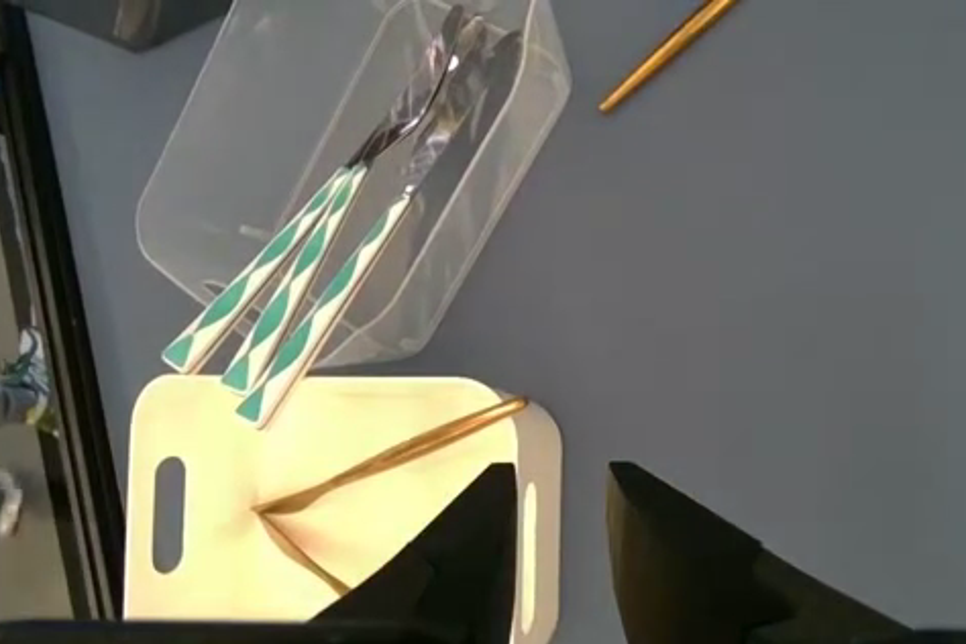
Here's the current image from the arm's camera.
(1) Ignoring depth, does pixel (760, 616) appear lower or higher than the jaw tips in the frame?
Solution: lower
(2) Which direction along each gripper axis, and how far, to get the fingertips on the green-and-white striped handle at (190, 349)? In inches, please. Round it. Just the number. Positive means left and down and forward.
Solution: 5, 1, 6
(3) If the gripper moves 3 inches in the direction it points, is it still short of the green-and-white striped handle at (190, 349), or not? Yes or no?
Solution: yes
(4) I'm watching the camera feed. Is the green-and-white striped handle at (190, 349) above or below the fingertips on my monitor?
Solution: above
